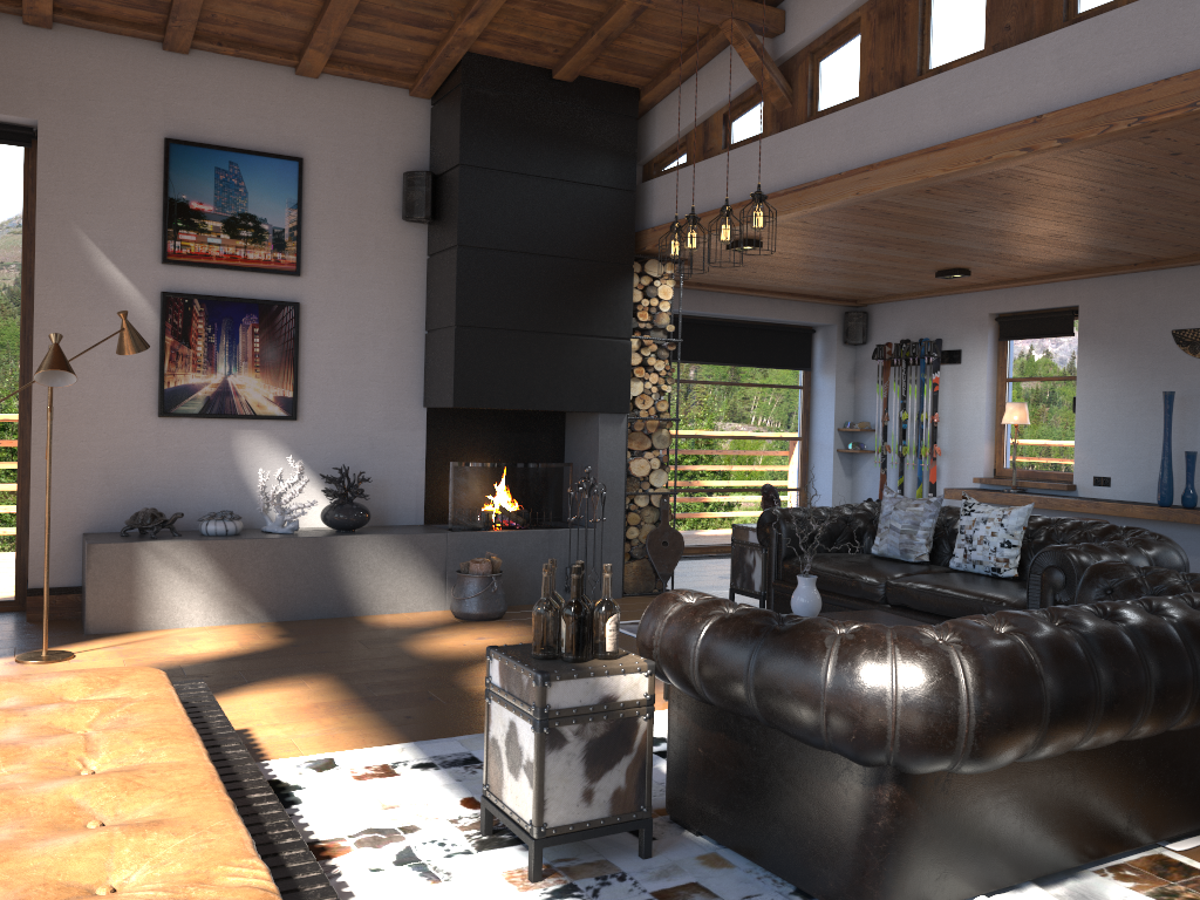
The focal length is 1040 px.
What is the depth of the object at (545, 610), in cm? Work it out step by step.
Opposite edges: (550, 563), (543, 659)
Physical size: about 29.2 cm
Size in pixels = sqrt((550 - 543)^2 + (659 - 563)^2) = 96 px
Depth = focal length * physical size / size in pixels = 1040 * 29.2 / 96 = 316.3 cm
